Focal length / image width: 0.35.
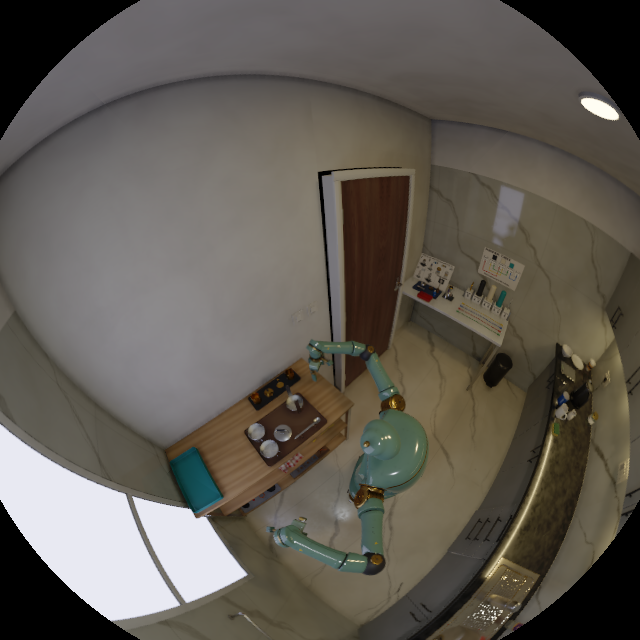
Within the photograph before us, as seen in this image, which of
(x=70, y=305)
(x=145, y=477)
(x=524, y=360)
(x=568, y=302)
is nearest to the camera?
(x=70, y=305)

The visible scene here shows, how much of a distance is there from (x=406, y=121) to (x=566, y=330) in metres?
2.448

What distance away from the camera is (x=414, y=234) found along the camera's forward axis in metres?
2.010

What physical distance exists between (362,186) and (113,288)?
134.4 centimetres

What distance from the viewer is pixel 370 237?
4.527 feet

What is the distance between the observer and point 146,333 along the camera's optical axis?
2.559 feet

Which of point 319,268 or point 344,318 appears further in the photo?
point 344,318

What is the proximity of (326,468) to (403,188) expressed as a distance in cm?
241.3

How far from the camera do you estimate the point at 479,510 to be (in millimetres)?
998

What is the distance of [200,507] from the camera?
2.707 ft

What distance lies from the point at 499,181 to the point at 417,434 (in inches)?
83.37

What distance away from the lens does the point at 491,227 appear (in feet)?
5.005

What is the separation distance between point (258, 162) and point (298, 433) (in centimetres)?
143.8

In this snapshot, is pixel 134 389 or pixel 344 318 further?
pixel 344 318

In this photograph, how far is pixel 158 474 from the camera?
2.659ft

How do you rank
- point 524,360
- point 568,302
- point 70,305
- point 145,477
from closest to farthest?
point 70,305 < point 145,477 < point 568,302 < point 524,360

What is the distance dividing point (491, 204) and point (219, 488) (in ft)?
9.912

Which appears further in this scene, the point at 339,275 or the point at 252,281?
the point at 339,275

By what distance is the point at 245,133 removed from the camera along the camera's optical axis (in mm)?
653

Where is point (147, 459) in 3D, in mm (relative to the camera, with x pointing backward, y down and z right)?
(-816, 805, -995)

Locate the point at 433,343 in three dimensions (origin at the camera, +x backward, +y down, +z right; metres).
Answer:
(-2.658, 0.311, 1.504)

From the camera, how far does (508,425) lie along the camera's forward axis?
162.7 cm

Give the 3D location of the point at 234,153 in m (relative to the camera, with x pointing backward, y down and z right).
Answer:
(-0.680, -0.684, -0.351)
